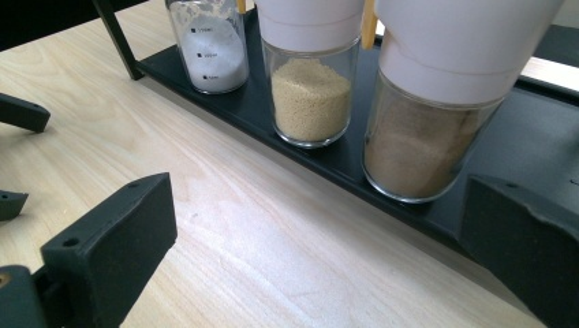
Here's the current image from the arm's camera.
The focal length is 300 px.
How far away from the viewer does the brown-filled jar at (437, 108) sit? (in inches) 5.1
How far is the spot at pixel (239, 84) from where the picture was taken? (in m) 0.269
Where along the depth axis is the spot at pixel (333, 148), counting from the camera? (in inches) 8.2
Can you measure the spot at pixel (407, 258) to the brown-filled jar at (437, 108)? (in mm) 83
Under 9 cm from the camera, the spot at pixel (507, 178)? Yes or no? no
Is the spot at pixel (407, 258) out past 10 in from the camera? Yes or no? no
